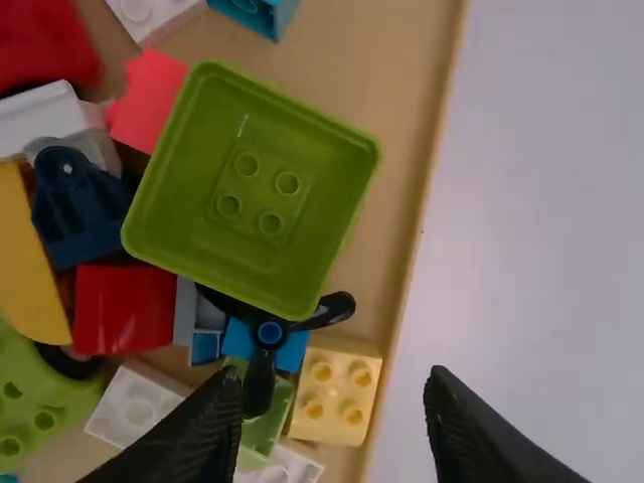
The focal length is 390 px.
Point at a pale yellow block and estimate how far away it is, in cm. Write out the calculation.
Position in the image: (337, 388)
Opposite edges: (323, 443), (349, 340)
Apparent span = √((349 - 323)² + (443 - 340)²) = 106 px
Real span ≈ 4.4 cm
Depth = focal length · real span / apparent span = 390 · 4.4 / 106 = 16.2 cm
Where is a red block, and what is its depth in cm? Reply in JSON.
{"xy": [124, 309], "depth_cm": 14.1}
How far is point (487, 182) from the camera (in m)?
0.178
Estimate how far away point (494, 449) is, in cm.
5.8
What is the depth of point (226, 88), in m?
0.131
